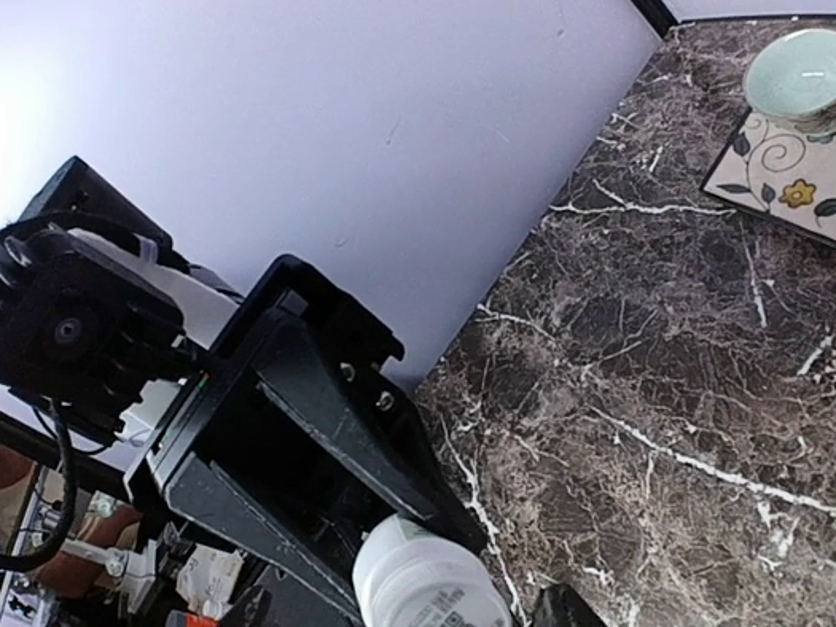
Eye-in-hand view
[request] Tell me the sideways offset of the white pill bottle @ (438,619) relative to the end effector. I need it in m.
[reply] 0.005 right
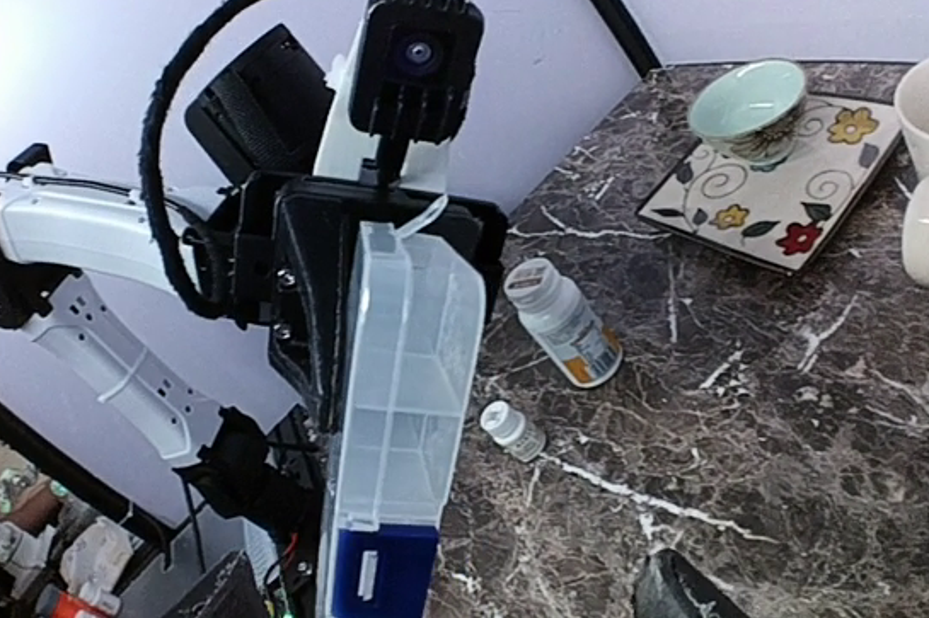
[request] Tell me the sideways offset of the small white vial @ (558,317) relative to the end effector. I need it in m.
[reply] 0.076 right
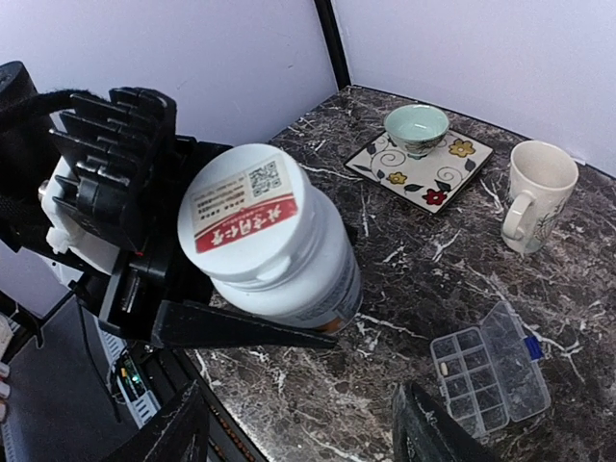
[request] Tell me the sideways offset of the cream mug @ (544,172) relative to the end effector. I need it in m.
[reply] 0.326 right
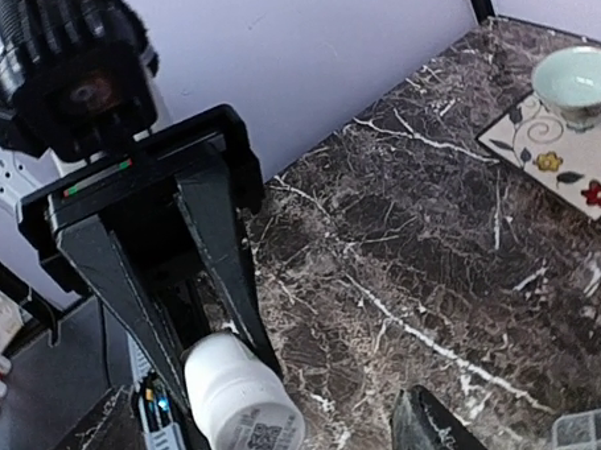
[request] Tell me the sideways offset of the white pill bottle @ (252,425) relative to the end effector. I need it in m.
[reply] 0.004 left
